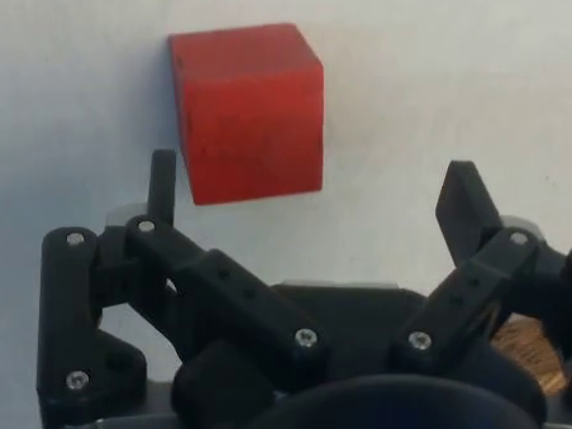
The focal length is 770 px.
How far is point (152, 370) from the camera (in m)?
0.40
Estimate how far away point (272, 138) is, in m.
0.27
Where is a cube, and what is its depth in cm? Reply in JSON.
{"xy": [248, 111], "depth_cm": 25.9}
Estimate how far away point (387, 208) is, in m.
0.36
